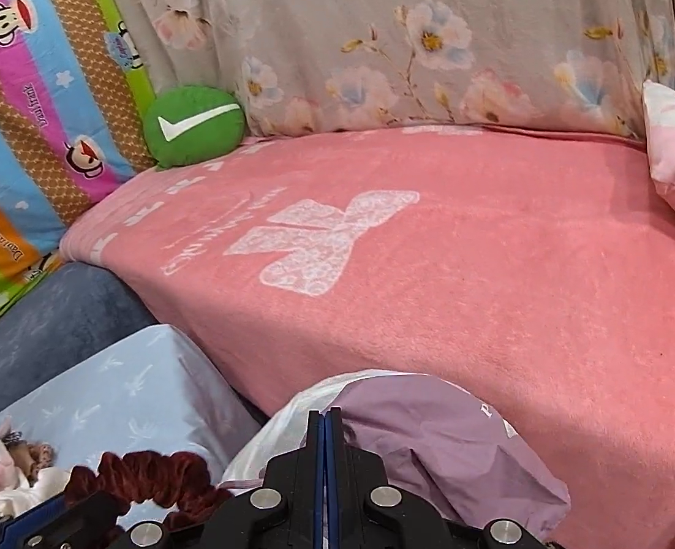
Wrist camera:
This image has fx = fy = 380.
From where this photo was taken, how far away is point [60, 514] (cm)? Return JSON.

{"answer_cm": 9.7}

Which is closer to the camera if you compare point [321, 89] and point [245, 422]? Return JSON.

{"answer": "point [245, 422]"}

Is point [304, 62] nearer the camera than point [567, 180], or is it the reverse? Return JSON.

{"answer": "point [567, 180]"}

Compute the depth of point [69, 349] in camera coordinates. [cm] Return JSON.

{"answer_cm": 67.8}

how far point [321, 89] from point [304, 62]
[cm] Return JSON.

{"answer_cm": 9.3}

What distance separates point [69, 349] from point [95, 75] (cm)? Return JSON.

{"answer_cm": 87.5}

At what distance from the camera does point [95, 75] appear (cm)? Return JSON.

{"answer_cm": 91.9}

